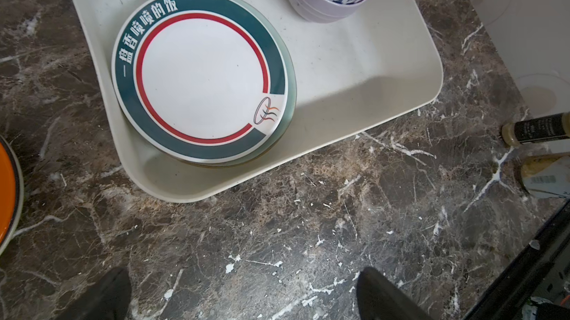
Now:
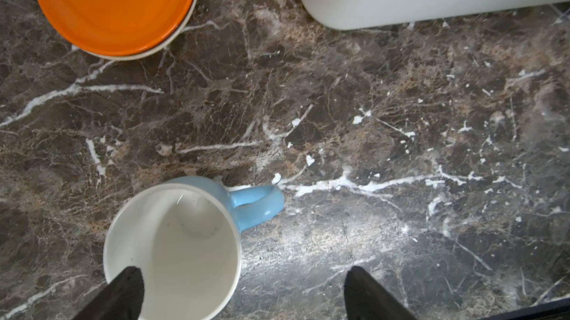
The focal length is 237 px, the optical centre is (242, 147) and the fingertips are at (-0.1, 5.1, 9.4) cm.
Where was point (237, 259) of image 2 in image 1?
out of view
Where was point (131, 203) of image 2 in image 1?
out of view
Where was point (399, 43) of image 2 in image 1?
[250, 184]
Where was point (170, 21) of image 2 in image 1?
out of view
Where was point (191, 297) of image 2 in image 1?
out of view
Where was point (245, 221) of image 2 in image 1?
out of view
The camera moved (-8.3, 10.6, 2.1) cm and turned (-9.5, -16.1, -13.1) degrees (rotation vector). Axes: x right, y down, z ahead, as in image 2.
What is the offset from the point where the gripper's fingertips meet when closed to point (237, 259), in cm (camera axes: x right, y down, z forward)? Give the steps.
Match in image 1: out of view, so can't triangulate
Depth ≈ 14.3 cm
Right of the camera ≈ -0.3 cm
Down from the camera ≈ 6.4 cm
Offset = (right, down, depth) - fingertips = (-0.3, 6.4, 14.3) - (-0.1, 5.1, 9.4) = (-0.2, 1.3, 4.9) cm
Is that point where the fingertips would close? no
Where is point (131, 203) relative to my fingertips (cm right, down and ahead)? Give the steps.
Match in image 1: out of view, so can't triangulate
Depth ≈ 14.2 cm
Right of the camera ≈ -6.7 cm
Down from the camera ≈ 3.2 cm
Offset = (right, down, depth) - fingertips = (-6.7, 3.2, 14.2) - (-0.1, 5.1, 9.4) = (-6.6, -1.9, 4.8) cm
Is that point where the fingertips would close? no
